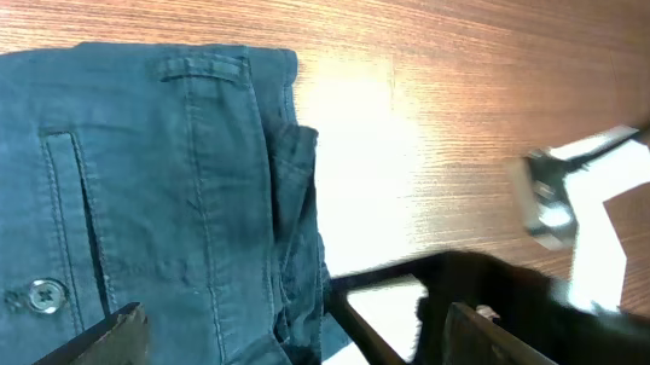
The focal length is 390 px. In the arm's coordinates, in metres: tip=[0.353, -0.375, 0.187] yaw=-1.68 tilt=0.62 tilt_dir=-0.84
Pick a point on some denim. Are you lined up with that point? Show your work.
Denim: pixel (115, 157)
Where the gripper would land, going straight down: (190, 240)
Error right in the image: about -0.039 m
Error up in the image: about 0.046 m
Image right, in the arm's axes = (cos(yaw), sin(yaw)) = (cos(-1.68), sin(-1.68)) = (-0.109, -0.994)
Image up, in the arm's axes = (-sin(yaw), cos(yaw)) = (0.994, -0.109)
Move = error right * image right + error up * image up = -0.039 * (-0.109, -0.994) + 0.046 * (0.994, -0.109) = (0.050, 0.034) m
New position = tip + move = (0.353, -0.375) + (0.050, 0.034) = (0.403, -0.341) m
Distance to move = sqrt(0.050^2 + 0.034^2) = 0.060 m
Lined up (within 0.02 m)? 0.060 >= 0.02, so no
